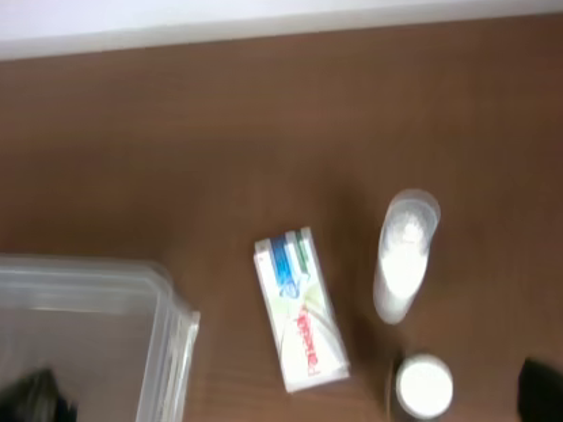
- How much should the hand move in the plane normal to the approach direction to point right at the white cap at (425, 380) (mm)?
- 87 mm to the right; 110 mm down.
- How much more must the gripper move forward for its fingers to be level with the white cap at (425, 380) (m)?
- 0.120 m.
